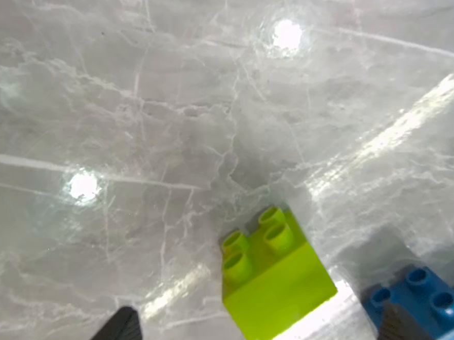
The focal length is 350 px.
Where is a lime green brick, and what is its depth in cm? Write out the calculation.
Position in the image: (278, 283)
Edge pixels: (225, 304), (311, 247)
Size in the image = √((311 − 225)² + (304 − 247)²) = 103 px
Real size ≈ 3.2 cm
Distance = focal length × real size / size in the image = 350 × 3.2 / 103 = 10.9 cm
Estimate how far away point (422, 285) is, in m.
0.133
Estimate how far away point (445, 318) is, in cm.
11.8
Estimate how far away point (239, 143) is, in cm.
13.2
